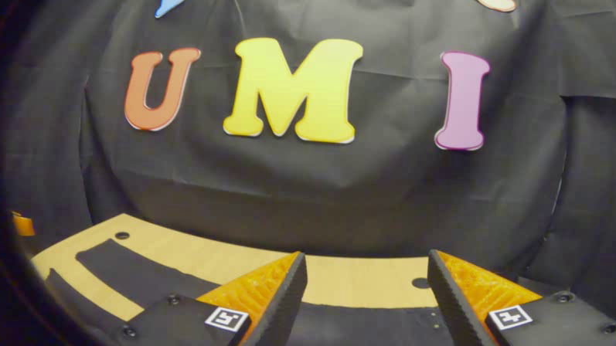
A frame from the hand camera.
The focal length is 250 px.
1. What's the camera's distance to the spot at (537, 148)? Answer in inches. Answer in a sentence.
Measured from the camera, the spot at (537, 148) is 20.3 in away.
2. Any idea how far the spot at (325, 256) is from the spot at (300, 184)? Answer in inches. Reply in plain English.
Straight-line distance, the spot at (325, 256) to the spot at (300, 184): 9.8 in.
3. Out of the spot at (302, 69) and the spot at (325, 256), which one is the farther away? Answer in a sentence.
Of the spot at (302, 69) and the spot at (325, 256), the one sitting further away is the spot at (325, 256).
